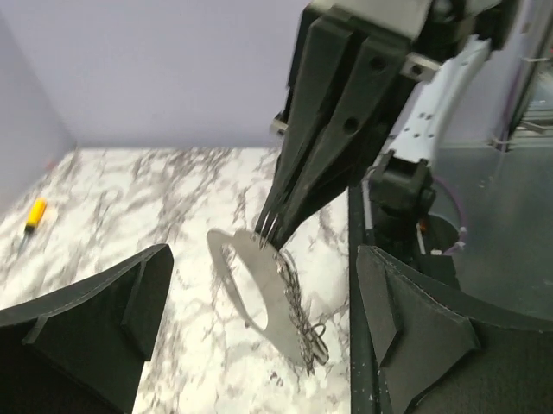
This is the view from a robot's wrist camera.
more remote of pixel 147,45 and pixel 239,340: pixel 147,45
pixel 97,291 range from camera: 9.1 centimetres
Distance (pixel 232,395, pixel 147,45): 68.5 centimetres
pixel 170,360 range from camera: 44.2 centimetres
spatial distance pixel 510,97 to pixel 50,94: 102.6 centimetres
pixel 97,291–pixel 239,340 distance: 39.5 centimetres
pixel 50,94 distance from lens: 81.4 centimetres
